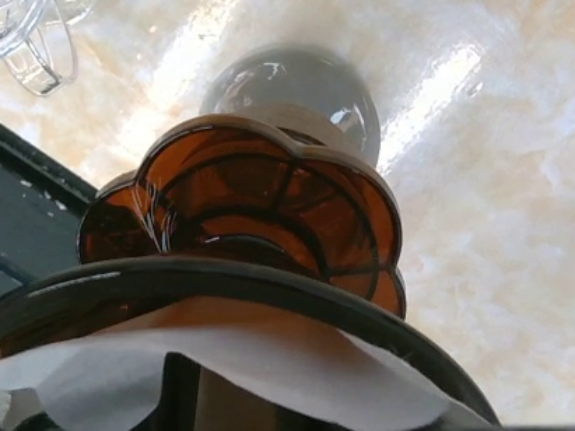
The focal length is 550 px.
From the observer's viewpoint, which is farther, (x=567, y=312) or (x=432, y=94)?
(x=567, y=312)

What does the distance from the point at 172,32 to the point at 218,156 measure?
0.491 feet

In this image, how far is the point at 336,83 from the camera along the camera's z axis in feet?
0.875

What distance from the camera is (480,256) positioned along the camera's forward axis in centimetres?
30.3

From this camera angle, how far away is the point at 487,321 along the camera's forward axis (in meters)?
0.320

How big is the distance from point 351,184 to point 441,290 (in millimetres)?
193

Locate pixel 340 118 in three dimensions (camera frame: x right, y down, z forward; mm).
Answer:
(25, -47, 270)

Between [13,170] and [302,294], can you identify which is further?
[13,170]

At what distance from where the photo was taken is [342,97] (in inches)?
10.55

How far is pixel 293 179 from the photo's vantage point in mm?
140

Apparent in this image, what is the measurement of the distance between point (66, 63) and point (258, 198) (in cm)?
18.3

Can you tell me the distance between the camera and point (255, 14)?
258 mm

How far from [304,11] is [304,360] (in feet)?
0.680

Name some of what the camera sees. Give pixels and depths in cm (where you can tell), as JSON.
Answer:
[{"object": "dripper", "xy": [242, 214], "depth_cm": 14.1}, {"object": "coffee filter", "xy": [263, 368]}]

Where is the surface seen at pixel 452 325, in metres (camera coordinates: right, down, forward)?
(0.096, 0.064, 0.323)

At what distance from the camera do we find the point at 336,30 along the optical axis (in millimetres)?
259

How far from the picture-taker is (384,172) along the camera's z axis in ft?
0.940

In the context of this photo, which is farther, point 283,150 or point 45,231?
point 45,231
